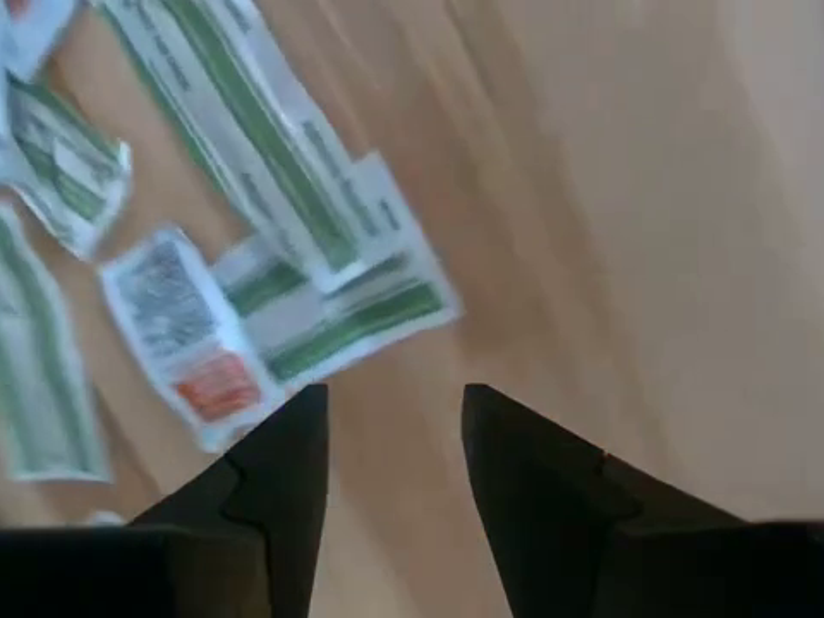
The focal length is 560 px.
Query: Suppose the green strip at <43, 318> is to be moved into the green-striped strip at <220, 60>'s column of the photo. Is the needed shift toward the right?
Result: Yes.
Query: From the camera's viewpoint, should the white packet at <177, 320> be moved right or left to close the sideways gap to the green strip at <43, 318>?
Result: Left.
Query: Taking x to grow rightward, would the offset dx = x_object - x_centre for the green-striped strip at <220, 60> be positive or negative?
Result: Negative.
